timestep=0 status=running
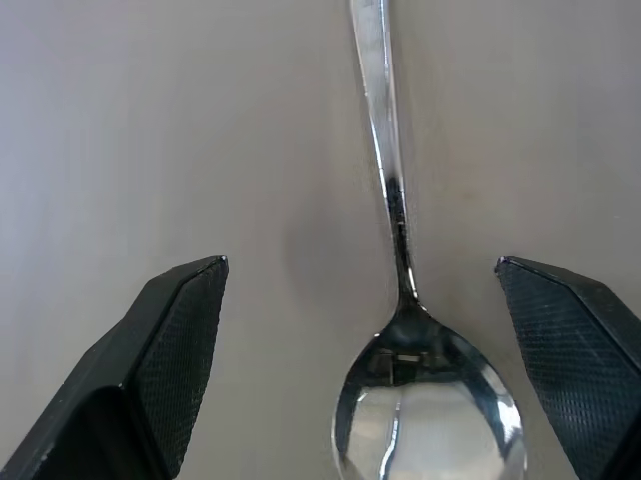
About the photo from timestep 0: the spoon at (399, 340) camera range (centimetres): 10
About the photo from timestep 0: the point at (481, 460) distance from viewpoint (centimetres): 9
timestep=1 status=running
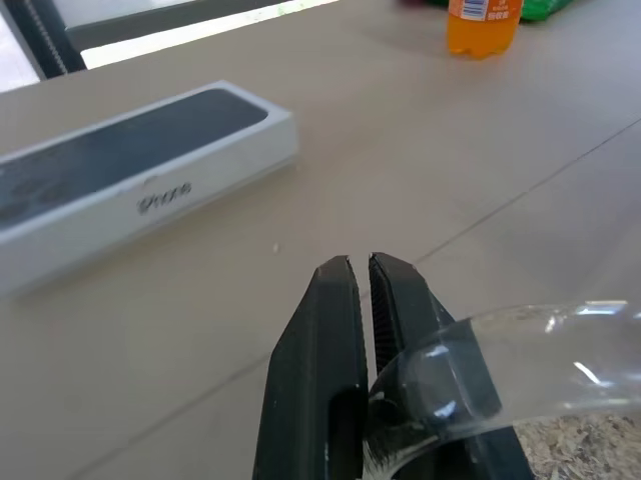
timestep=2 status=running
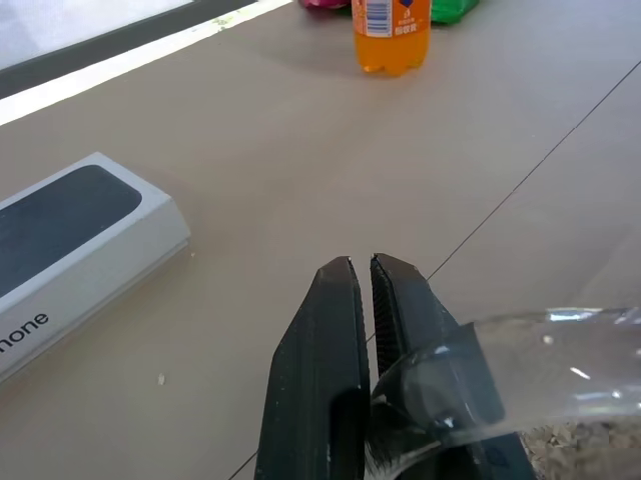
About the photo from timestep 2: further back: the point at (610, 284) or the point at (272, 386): point at (610, 284)
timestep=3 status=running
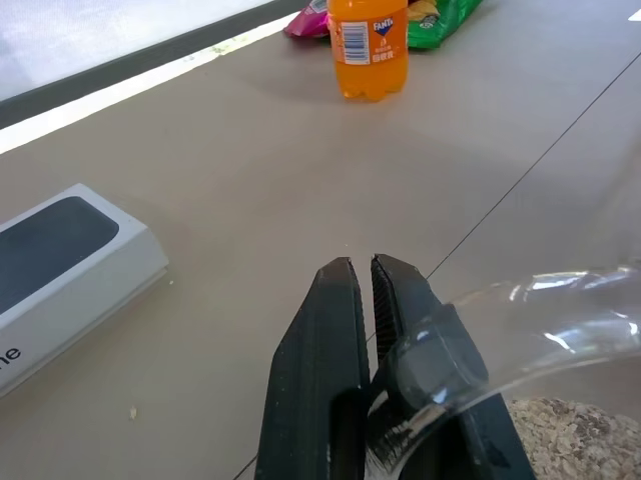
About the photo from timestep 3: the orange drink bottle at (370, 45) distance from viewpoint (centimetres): 29
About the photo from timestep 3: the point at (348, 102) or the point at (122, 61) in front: point at (348, 102)
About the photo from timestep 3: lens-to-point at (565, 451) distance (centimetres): 12
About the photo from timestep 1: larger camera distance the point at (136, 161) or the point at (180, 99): point at (180, 99)
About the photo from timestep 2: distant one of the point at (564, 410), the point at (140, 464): point at (140, 464)
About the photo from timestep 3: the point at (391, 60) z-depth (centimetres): 31
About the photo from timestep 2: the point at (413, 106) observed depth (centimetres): 28
